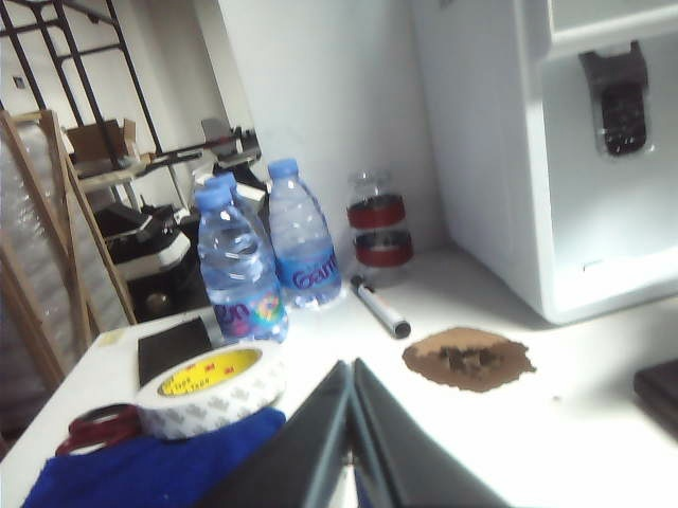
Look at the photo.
Checking: how far is the spot at (x=188, y=267) from my camera right now (meters)? No need to be exact. Leave out the unit.
Answer: 3.04
Camera-to-spot at (x=445, y=122) range (meters)? No need to be exact. Leave out the unit.
Answer: 0.53
Out of the spot at (x=295, y=159) and the spot at (x=107, y=32), which is closer in?
Answer: spot at (x=295, y=159)
